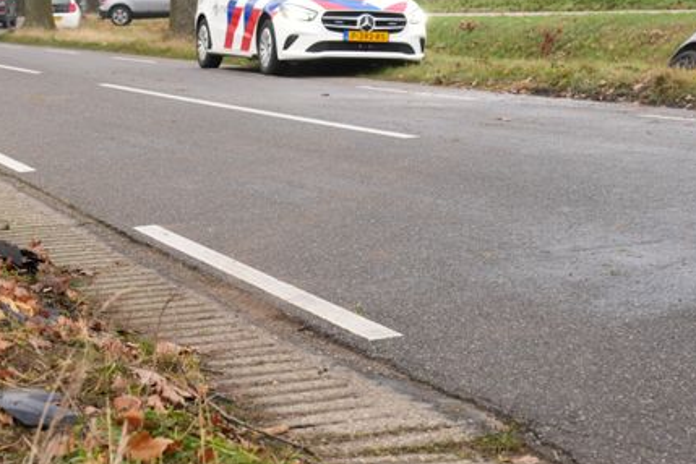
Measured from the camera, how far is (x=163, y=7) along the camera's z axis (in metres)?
50.3

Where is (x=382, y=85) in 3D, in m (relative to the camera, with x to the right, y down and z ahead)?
(0.42, -1.80, 16.91)

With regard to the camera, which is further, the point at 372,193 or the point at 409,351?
the point at 372,193

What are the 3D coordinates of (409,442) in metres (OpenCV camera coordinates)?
(0.16, 0.56, 3.66)

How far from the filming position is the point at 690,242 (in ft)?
20.2

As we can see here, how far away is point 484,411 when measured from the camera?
13.0 ft

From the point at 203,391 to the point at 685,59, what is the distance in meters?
13.9

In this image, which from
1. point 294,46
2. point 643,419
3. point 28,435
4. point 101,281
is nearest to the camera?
point 28,435

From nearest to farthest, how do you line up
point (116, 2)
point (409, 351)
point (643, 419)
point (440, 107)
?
point (643, 419) → point (409, 351) → point (440, 107) → point (116, 2)

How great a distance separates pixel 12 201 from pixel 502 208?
290 centimetres

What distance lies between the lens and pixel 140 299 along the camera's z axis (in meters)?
5.45

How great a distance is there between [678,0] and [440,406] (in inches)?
1115

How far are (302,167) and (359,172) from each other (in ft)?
1.66

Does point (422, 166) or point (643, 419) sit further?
point (422, 166)

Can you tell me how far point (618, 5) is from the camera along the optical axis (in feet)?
105

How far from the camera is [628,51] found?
2504 cm

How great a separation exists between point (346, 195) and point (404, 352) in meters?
3.29

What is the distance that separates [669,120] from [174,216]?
5.68 metres

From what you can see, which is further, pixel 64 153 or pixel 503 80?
pixel 503 80

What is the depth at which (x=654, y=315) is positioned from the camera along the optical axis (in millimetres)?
4902

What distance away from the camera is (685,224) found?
6.60 metres

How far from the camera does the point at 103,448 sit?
3.01 metres

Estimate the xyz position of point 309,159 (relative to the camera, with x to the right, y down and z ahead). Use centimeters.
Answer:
(-27, -49, 941)
